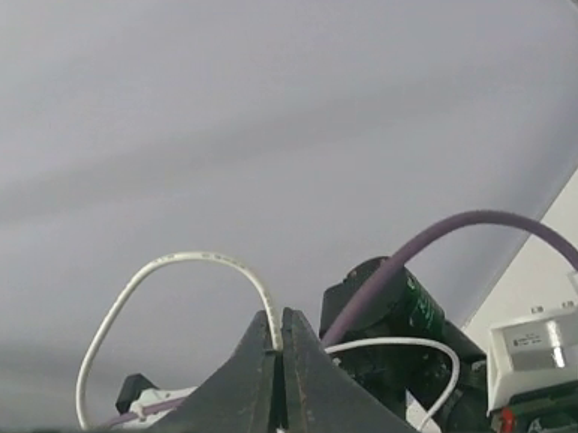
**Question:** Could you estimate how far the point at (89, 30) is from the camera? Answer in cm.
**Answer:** 74.5 cm.

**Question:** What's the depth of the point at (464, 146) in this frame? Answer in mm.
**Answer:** 910 mm.

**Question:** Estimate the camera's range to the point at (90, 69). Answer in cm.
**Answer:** 75.4 cm.

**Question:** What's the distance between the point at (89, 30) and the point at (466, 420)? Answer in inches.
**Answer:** 25.5 in.

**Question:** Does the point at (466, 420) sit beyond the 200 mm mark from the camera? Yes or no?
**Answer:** Yes.

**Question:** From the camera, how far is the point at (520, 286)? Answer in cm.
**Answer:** 84.5 cm.

